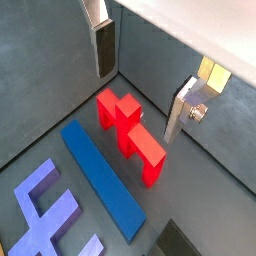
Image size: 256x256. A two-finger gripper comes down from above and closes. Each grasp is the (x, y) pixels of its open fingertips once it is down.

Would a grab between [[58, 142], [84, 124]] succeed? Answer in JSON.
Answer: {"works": false, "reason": "off_balance"}

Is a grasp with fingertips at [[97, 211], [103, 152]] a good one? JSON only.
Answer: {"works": false, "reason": "blocked"}

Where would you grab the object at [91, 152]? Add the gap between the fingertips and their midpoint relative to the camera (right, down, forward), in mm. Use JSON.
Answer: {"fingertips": [[86, 191], [111, 164]], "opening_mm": 60, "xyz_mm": [-48, 69, 295]}

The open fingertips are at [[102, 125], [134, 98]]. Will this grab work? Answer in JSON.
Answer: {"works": true}

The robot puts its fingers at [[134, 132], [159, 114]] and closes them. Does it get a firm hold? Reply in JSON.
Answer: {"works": false, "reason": "finger_hits_object"}

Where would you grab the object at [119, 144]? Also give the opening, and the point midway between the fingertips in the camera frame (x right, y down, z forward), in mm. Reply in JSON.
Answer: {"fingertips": [[113, 136], [142, 108]], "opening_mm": 70, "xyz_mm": [7, -10, 278]}

